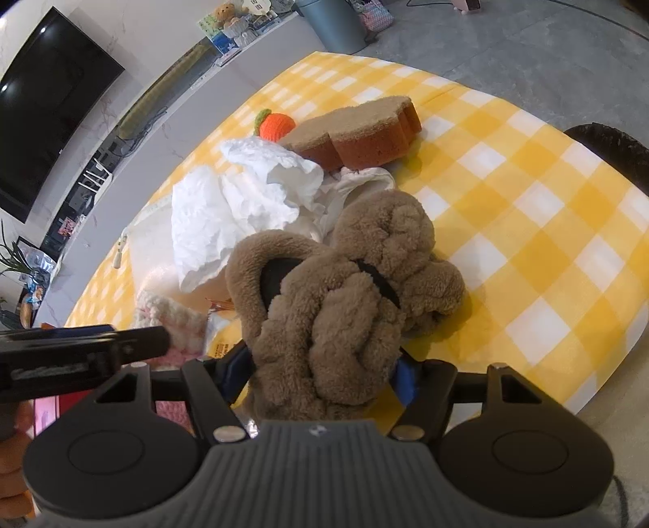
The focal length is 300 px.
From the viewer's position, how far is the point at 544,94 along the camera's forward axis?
0.62m

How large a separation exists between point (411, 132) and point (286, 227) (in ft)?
0.39

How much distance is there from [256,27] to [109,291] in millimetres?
1590

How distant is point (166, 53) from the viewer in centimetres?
120.1

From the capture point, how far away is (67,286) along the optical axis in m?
1.57

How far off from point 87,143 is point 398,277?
201.7cm

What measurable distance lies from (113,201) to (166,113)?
1.932 feet

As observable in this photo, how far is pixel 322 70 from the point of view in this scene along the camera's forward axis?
0.38 metres

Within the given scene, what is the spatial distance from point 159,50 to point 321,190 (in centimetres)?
177.1

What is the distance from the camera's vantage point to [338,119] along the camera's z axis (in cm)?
22.3

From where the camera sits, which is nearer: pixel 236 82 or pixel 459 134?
pixel 459 134

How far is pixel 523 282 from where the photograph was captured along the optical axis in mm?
149

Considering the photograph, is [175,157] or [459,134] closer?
[459,134]

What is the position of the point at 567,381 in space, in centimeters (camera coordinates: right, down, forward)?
(13.2, 5.8, 11.4)

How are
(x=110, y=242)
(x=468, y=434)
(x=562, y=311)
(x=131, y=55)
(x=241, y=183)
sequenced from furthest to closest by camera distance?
(x=110, y=242) → (x=131, y=55) → (x=241, y=183) → (x=562, y=311) → (x=468, y=434)

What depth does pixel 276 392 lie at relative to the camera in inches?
3.86

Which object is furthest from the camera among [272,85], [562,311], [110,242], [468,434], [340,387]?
[110,242]

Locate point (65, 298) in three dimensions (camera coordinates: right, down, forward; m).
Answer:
(-1.837, 0.181, 1.604)

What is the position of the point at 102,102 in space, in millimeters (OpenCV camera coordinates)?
(-1257, -978, 1193)

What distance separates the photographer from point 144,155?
4.444ft

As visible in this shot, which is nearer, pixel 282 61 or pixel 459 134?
pixel 459 134

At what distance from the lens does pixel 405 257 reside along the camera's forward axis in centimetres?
11.4

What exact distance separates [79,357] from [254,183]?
0.15 meters
